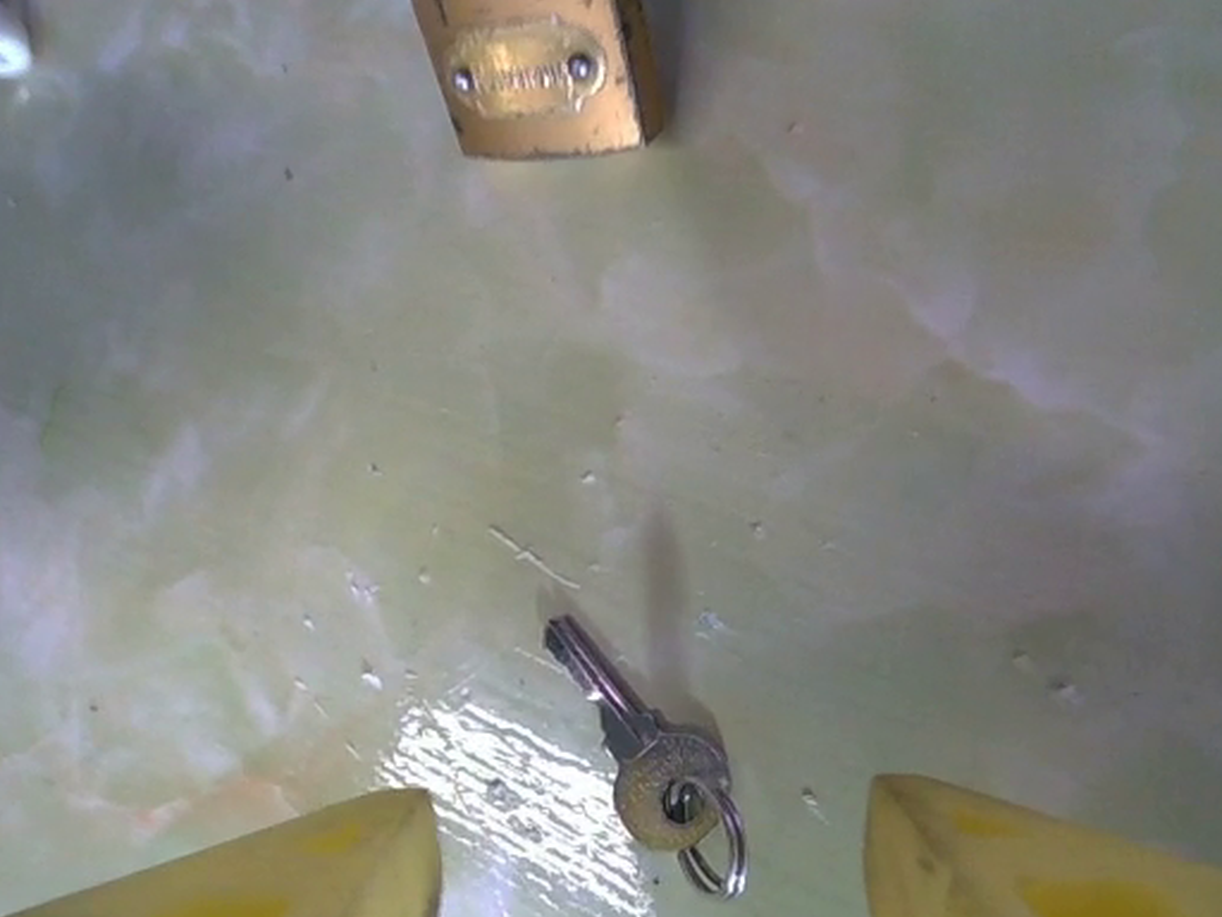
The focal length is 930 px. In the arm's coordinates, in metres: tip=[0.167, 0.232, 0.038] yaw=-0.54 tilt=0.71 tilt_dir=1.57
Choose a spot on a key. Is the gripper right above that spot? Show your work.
Key: at (671, 765)
Spot straight below the gripper: (735, 782)
Gap right in the picture ≈ -0.008 m
Gap up in the picture ≈ 0.001 m
Picture right, in the arm's axes = (cos(yaw), sin(yaw)) = (cos(-0.54), sin(-0.54)) = (0.858, -0.514)
Picture up, in the arm's axes = (-sin(yaw), cos(yaw)) = (0.514, 0.858)
Move = gap right · picture right + gap up · picture up = -0.008 · (0.858, -0.514) + 0.001 · (0.514, 0.858) = (-0.006, 0.005) m
Target = tip + move = (0.167, 0.232) + (-0.006, 0.005) = (0.161, 0.237) m
Length of the move = √((-0.006)² + 0.005²) = 0.008 m
Lined up (within 0.02 m)? 0.008 < 0.02, so yes
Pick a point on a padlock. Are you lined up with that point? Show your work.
Padlock: at (535, 29)
Spot straight below the gripper: (735, 782)
Gap right in the picture ≈ -0.013 m
Gap up in the picture ≈ 0.092 m
Picture right, in the arm's axes = (cos(yaw), sin(yaw)) = (cos(-0.54), sin(-0.54)) = (0.858, -0.514)
Picture up, in the arm's axes = (-sin(yaw), cos(yaw)) = (0.514, 0.858)
Move = gap right · picture right + gap up · picture up = -0.013 · (0.858, -0.514) + 0.092 · (0.514, 0.858) = (0.036, 0.086) m
Target = tip + move = (0.167, 0.232) + (0.036, 0.086) = (0.203, 0.318) m
Length of the move = √(0.036² + 0.086²) = 0.093 m
Lined up (within 0.02 m)? 0.093 ≥ 0.02, so no
